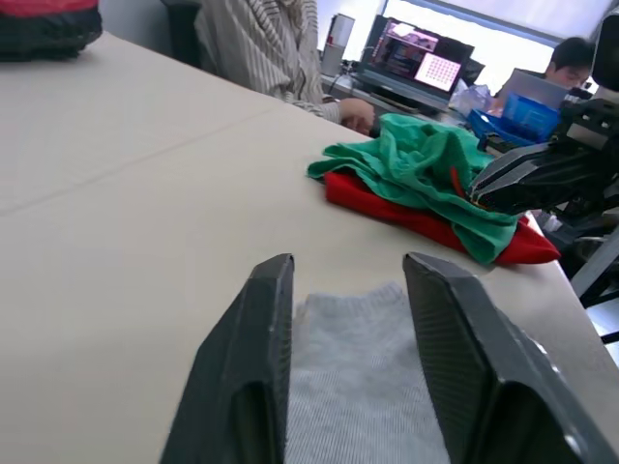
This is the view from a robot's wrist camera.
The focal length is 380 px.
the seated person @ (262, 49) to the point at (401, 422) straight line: 83 centimetres.
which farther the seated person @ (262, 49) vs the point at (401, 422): The seated person @ (262, 49).
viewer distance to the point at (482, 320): 6 centimetres.
